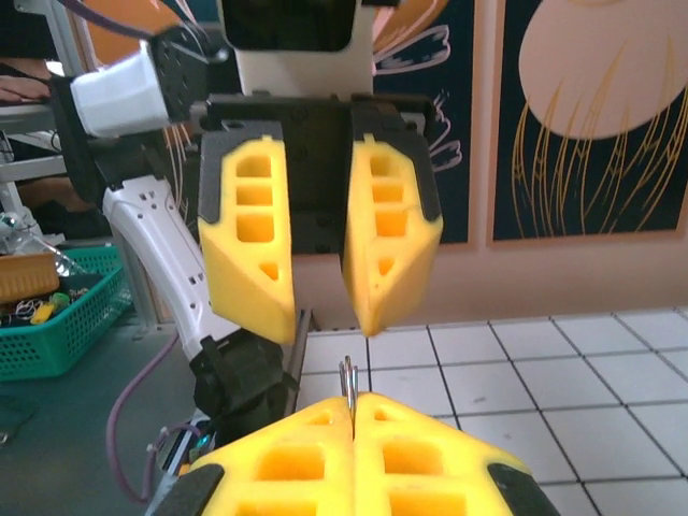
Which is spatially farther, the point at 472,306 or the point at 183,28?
the point at 472,306

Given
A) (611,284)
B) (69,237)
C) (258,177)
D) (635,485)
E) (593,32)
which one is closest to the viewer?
(258,177)

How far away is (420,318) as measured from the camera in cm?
72.6

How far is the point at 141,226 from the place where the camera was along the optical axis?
1.411 feet

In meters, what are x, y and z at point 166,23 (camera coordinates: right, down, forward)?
(-0.259, -0.348, 0.612)

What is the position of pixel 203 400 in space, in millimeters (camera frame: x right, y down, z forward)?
(-141, 139, 425)

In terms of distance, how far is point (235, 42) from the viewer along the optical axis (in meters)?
0.138

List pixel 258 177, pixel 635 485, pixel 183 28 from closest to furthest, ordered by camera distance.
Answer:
pixel 258 177, pixel 183 28, pixel 635 485

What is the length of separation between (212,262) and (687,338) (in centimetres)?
73.8

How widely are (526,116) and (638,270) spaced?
1.135 ft

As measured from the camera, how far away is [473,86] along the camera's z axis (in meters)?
0.636

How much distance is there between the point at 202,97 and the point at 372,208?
7.06 inches

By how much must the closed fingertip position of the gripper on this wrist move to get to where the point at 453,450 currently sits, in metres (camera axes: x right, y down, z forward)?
(0.015, -0.004, -0.026)

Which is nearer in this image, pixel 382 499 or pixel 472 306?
pixel 382 499

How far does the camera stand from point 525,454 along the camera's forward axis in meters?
0.451

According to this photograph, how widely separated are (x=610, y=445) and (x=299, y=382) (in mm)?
377

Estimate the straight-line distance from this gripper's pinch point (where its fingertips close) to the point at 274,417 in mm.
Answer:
399

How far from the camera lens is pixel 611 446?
0.450 meters

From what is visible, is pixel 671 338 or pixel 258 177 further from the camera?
pixel 671 338

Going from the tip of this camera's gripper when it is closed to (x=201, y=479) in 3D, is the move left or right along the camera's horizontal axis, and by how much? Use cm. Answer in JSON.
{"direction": "left", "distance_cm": 2.2}

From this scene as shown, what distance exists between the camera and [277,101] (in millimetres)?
152

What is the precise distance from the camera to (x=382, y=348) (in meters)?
0.653

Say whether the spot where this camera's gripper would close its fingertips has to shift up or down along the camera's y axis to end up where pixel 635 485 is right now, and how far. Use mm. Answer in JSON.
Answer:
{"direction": "down", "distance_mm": 181}

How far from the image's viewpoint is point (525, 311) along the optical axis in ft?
2.502

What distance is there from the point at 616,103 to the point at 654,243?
25.3 centimetres

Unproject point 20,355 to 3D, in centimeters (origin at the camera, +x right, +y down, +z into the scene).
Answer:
(-46.7, 13.4, 60.8)
